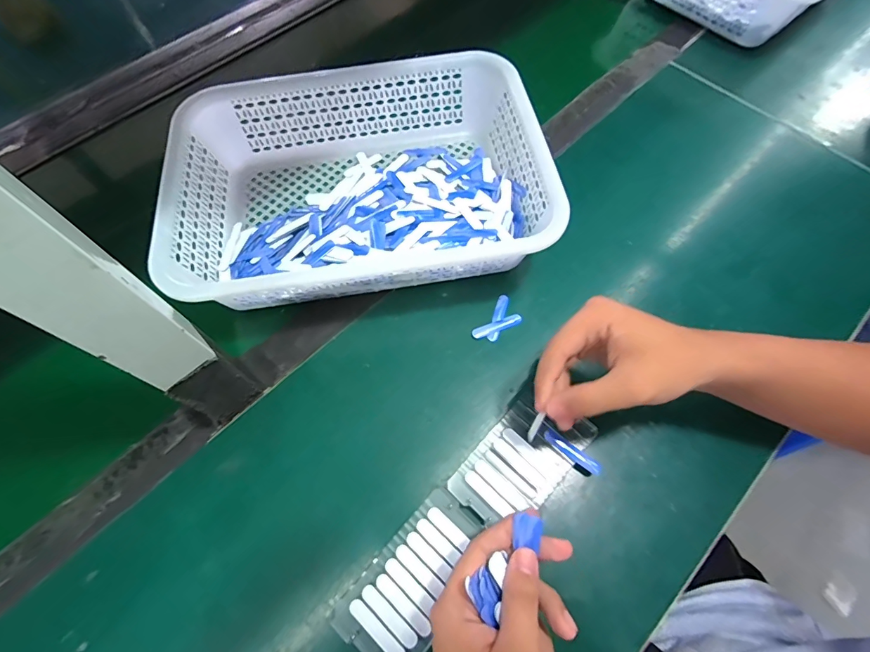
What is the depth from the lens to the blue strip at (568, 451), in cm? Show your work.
Opposite edges: (543, 432), (599, 474)
Real size across the line of sight ~ 5.8 cm
Size in pixels = sqrt((599 - 543)**2 + (474 - 432)**2) = 70 px
Focal length ~ 430 px
Depth = focal length * real size / size in pixels = 430 * 5.8 / 70 = 35.6 cm
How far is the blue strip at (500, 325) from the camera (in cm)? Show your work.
Opposite edges: (472, 337), (522, 318)
Real size across the line of sight ~ 5.1 cm
Size in pixels = sqrt((522 - 472)**2 + (337 - 318)**2) = 53 px
Depth = focal length * real size / size in pixels = 430 * 5.1 / 53 = 41.4 cm
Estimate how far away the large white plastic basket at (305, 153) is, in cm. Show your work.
Opposite edges: (148, 256), (567, 193)
Real size across the line of sight ~ 43.5 cm
Size in pixels = sqrt((567 - 148)**2 + (256 - 193)**2) = 424 px
Depth = focal length * real size / size in pixels = 430 * 43.5 / 424 = 44.1 cm
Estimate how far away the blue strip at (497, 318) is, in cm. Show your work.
Opposite edges: (504, 294), (491, 341)
Real size across the line of sight ~ 4.8 cm
Size in pixels = sqrt((504 - 491)**2 + (341 - 294)**2) = 49 px
Depth = focal length * real size / size in pixels = 430 * 4.8 / 49 = 42.1 cm
